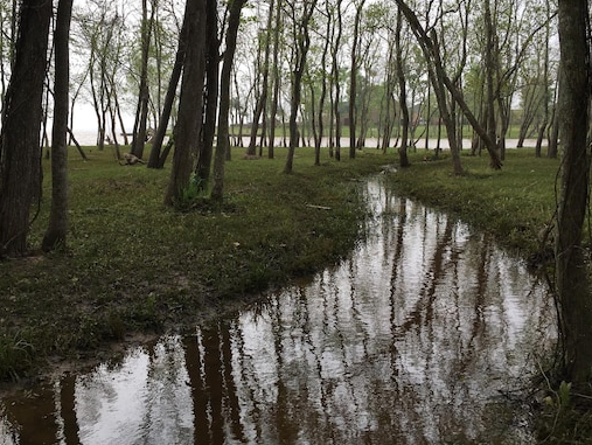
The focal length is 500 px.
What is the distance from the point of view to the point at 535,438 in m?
4.18

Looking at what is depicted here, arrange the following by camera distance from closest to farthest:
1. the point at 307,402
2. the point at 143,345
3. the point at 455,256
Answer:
the point at 307,402 → the point at 143,345 → the point at 455,256

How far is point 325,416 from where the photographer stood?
15.2 ft

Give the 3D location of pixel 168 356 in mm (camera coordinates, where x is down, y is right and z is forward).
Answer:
(1594, -1512, 5968)

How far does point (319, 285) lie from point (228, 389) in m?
3.88

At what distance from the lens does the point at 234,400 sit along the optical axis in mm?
4950

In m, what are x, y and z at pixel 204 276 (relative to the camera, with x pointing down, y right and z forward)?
(0.87, -1.48, 8.17)

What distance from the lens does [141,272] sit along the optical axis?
7907 millimetres

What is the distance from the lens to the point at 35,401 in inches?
194

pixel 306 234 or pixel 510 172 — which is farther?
pixel 510 172

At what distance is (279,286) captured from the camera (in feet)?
28.7

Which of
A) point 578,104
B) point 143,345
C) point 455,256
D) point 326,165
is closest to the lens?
point 578,104

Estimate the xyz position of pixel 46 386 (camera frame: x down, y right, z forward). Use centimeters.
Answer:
(170, -259, 520)

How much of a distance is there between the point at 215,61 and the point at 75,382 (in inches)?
426

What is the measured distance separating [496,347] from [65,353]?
5079 mm

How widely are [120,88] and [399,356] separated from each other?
5552 cm

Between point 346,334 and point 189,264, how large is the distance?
3.20 meters

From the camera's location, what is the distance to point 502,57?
1532 inches

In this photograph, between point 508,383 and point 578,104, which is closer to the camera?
point 578,104

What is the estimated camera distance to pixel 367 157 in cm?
3813

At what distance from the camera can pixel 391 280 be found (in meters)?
9.07

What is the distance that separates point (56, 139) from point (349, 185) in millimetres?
14676
